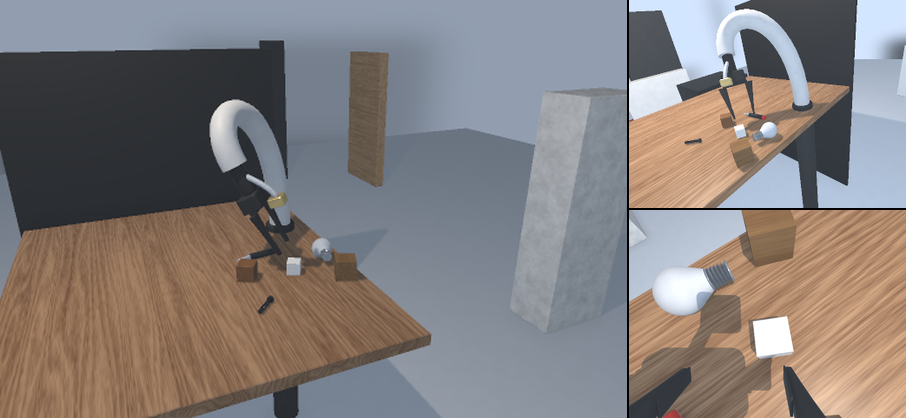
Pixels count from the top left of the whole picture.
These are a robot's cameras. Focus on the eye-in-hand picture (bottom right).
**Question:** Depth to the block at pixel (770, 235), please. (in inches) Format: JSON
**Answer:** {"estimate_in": 6.7}

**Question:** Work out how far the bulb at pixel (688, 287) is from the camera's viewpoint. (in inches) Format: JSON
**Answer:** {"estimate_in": 6.2}

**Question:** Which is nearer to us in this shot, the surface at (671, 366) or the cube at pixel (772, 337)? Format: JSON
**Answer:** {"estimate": "cube at pixel (772, 337)"}

